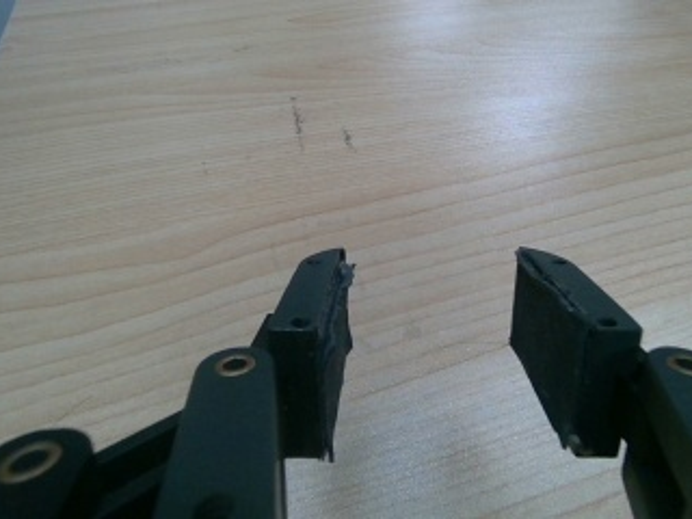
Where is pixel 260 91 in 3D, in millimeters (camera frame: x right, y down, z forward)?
(-43, -85, 243)

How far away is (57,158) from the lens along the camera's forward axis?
0.219 metres

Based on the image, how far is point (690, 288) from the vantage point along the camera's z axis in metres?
0.157

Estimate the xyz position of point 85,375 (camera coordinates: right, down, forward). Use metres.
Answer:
(-0.082, 0.037, 0.154)

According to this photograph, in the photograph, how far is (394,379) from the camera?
0.145 metres

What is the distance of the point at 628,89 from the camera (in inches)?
9.05

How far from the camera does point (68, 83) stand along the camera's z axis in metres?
0.256

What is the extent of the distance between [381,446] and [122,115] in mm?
200

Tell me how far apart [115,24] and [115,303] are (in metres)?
0.208

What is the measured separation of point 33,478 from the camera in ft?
0.179

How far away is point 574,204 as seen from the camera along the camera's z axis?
18.4cm

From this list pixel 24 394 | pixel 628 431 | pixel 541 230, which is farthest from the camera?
pixel 541 230

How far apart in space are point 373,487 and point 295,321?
0.073 m

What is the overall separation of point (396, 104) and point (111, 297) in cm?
15.2

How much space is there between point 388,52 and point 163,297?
18.0 centimetres

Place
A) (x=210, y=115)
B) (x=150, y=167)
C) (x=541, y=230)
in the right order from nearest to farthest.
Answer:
(x=541, y=230) → (x=150, y=167) → (x=210, y=115)

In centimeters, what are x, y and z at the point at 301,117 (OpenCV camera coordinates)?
(-2.1, -6.8, 22.8)

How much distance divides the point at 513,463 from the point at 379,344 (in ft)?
0.173

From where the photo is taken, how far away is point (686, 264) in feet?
0.535

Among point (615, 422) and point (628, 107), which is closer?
point (615, 422)

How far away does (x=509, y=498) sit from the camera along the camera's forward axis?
123mm

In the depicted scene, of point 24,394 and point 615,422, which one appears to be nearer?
point 615,422
